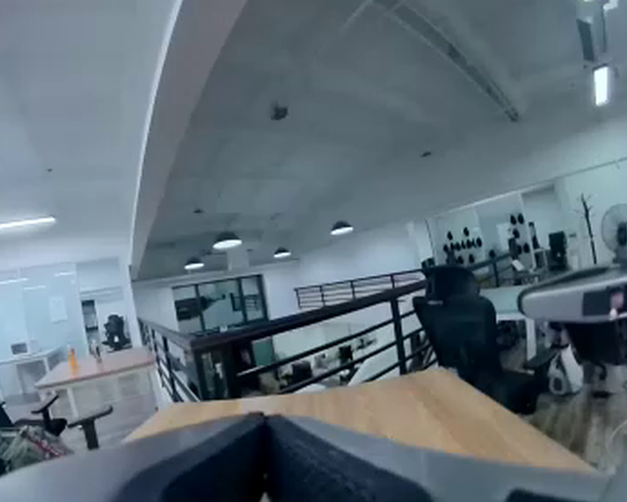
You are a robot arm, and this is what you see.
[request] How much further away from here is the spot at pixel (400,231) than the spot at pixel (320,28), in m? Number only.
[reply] 4.15
